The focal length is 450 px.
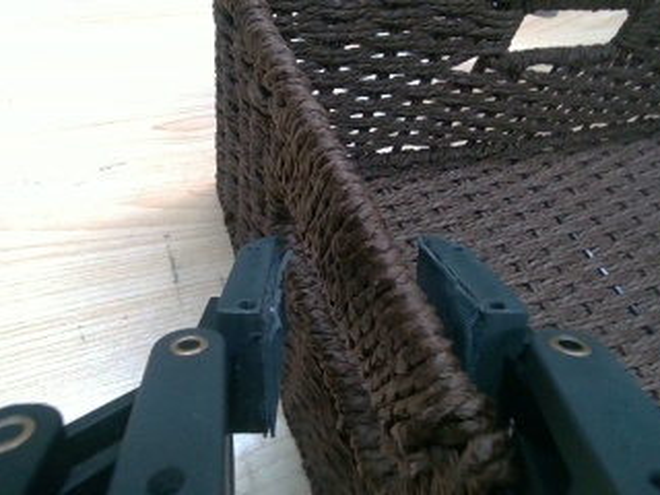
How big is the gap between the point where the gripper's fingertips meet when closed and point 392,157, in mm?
151

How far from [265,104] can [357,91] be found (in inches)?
4.21

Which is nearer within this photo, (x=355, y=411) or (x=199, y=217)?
(x=355, y=411)

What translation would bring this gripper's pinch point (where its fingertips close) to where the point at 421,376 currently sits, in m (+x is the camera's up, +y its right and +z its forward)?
(-0.013, 0.010, -0.045)

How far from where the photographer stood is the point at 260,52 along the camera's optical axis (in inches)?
4.39

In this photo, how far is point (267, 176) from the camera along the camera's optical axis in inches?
5.24

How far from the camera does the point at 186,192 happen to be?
0.237m

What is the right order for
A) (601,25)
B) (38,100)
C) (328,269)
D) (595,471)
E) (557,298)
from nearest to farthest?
(595,471) → (328,269) → (557,298) → (38,100) → (601,25)

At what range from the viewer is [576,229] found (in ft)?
0.818

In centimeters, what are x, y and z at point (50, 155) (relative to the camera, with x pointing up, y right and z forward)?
(5.0, -15.4, 23.4)

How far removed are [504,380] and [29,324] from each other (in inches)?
7.41

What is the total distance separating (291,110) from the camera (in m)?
0.097

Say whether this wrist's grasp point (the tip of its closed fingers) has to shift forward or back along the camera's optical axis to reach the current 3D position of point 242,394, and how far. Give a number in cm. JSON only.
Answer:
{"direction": "back", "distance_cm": 3.8}

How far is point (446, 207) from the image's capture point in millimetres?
241

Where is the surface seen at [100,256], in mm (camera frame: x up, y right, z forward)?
(-4, -109, 205)

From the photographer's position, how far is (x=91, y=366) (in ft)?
0.576

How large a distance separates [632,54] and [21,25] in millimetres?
394

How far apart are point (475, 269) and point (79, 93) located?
0.275 m

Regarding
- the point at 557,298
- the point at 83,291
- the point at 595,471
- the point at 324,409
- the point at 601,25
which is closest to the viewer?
the point at 595,471

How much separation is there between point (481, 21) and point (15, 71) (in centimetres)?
27.5

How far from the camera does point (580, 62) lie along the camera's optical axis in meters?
0.260

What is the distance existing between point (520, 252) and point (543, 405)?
18.4 cm

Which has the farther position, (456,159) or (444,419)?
(456,159)

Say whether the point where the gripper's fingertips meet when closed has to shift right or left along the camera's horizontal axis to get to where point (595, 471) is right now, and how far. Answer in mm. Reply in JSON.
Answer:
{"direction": "right", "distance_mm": 25}

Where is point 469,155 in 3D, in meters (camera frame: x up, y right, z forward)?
(0.054, 0.081, 0.268)

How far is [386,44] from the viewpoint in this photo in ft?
0.671

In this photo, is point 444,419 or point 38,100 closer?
point 444,419
